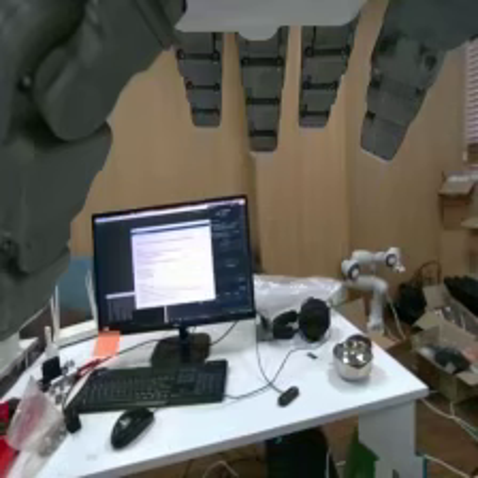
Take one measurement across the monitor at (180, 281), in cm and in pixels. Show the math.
Physical size ≈ 53.1 cm
Opposite edges: (98, 288), (251, 276)
Size in the image = √((251 - 98)² + (288 - 276)²) = 153 px
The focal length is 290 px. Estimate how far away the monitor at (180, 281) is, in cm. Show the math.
Depth = focal length · physical size / size in the image = 290 · 53.1 / 153 = 100.6 cm
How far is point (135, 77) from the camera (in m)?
2.588
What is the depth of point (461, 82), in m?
2.913
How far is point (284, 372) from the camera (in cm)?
88.1
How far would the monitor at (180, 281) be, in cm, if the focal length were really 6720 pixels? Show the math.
Depth = focal length · physical size / size in the image = 6720 · 53.1 / 153 = 2332.2 cm
